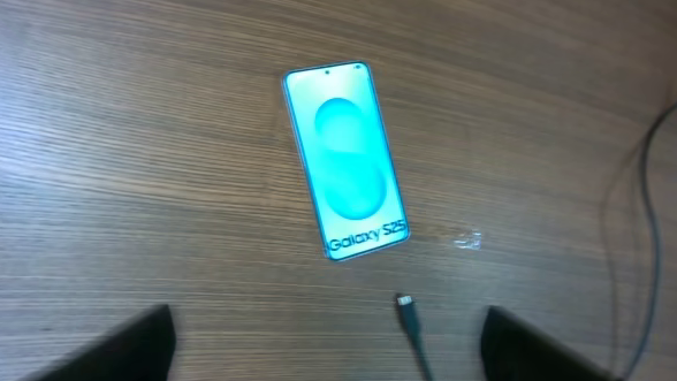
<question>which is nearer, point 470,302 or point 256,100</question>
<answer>point 256,100</answer>
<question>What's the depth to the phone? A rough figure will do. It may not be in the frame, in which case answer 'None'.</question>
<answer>29 cm</answer>
